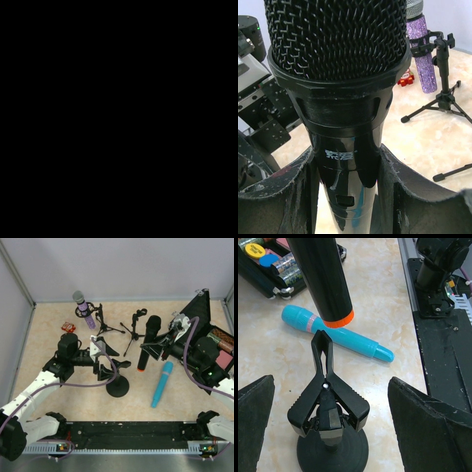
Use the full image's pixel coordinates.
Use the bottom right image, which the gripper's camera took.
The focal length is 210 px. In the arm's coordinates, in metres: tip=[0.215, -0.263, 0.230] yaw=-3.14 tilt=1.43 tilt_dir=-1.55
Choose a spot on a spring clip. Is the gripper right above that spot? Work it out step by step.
Spring clip: pixel (328, 399)
Where the gripper would land: (328, 382)
Gap right in the image ≈ 0.000 m
Gap up in the image ≈ -0.014 m
Image right, in the arm's axes = (cos(yaw), sin(yaw)) = (cos(-3.14), sin(-3.14)) = (-1.000, -0.002)
Image up, in the arm's axes = (-sin(yaw), cos(yaw)) = (0.002, -1.000)
Move = gap right × image right + gap up × image up = 0.000 × (-1.000, -0.002) + (-0.014) × (0.002, -1.000) = (0.000, 0.014) m
New position = tip + move = (0.215, -0.263) + (0.000, 0.014) = (0.215, -0.249) m
Length of the move = √(0.000² + 0.014²) = 0.014 m
Lined up (within 0.02 m)? 0.014 < 0.02, so yes
